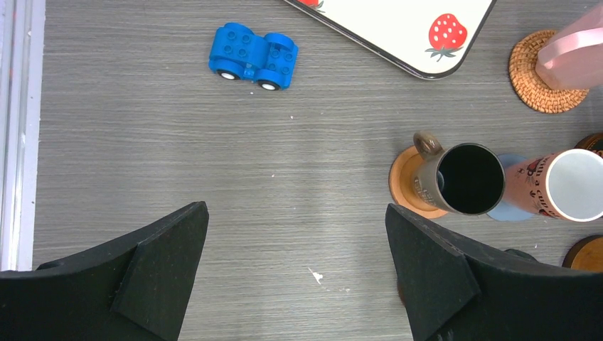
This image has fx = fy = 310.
Q: Which is nearer to the camera, would you say: the spot at pixel (168, 305) or the spot at pixel (148, 146)?
[A] the spot at pixel (148, 146)
[B] the spot at pixel (168, 305)
A: B
Q: what's the real distance the spot at pixel (67, 13) to the spot at pixel (563, 185)
[A] 48.3 inches
[B] 22.6 inches
A: B
Q: For the spot at pixel (545, 91) and the spot at pixel (563, 185), which is farther from the camera?
[A] the spot at pixel (563, 185)
[B] the spot at pixel (545, 91)
A: B
Q: Let me check the distance from the spot at pixel (417, 28) to the spot at pixel (148, 146).
[A] 41.3 inches
[B] 24.1 inches
[C] 14.0 inches
A: C
